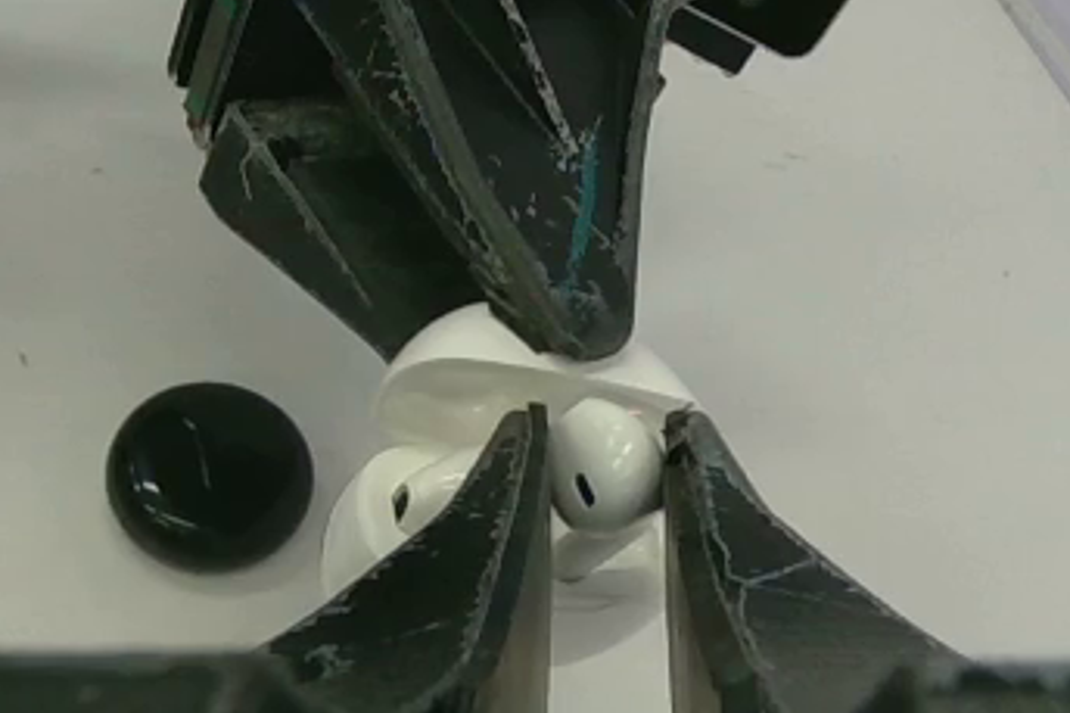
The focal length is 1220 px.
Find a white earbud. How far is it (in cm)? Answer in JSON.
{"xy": [604, 446], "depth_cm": 13.9}
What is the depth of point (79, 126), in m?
0.35
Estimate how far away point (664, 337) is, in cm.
41.4
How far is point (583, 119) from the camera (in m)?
0.18
